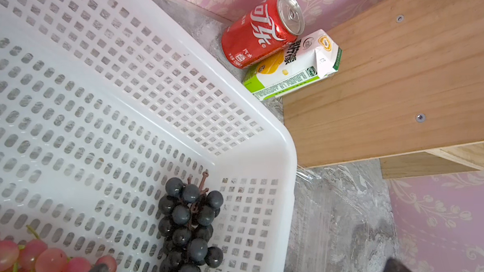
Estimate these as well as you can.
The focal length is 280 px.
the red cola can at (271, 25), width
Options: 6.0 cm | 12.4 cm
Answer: 6.0 cm
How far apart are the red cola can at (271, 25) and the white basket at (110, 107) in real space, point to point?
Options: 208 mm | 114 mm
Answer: 208 mm
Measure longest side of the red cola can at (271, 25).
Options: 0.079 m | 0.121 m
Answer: 0.121 m
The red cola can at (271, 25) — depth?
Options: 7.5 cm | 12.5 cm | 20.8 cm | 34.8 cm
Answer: 34.8 cm
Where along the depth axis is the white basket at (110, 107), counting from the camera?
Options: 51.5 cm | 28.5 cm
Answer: 28.5 cm
